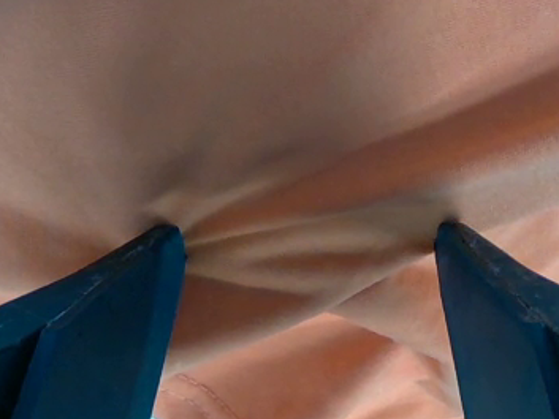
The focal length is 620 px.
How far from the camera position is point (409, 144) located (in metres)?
0.133

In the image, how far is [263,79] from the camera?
12.2cm

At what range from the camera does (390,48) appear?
11.8cm

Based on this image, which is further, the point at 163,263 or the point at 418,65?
the point at 163,263

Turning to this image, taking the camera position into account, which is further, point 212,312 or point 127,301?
point 212,312

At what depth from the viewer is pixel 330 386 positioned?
195 mm

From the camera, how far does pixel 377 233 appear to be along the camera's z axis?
0.485 ft

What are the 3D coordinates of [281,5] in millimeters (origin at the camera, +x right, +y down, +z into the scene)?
(0, -37, 112)

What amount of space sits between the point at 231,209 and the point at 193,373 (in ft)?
0.254

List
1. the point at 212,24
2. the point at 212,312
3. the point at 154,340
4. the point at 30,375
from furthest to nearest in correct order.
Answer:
the point at 212,312, the point at 154,340, the point at 212,24, the point at 30,375

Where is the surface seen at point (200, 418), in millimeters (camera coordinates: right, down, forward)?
(-25, 67, 208)

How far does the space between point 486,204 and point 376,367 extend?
0.235 feet

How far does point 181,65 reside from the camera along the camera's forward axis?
119 millimetres

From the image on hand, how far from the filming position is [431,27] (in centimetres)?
11.6

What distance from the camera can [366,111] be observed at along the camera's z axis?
0.128 m

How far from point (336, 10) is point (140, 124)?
4.6cm

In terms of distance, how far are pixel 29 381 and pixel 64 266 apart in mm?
73

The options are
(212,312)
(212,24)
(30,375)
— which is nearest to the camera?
(30,375)

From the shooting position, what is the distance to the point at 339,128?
0.131 metres

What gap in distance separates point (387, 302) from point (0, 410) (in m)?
0.109

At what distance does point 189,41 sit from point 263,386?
12.4 cm

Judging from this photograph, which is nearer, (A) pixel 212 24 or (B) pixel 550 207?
(A) pixel 212 24

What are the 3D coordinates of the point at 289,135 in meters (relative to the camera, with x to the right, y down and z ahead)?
(0.002, -0.016, 0.131)
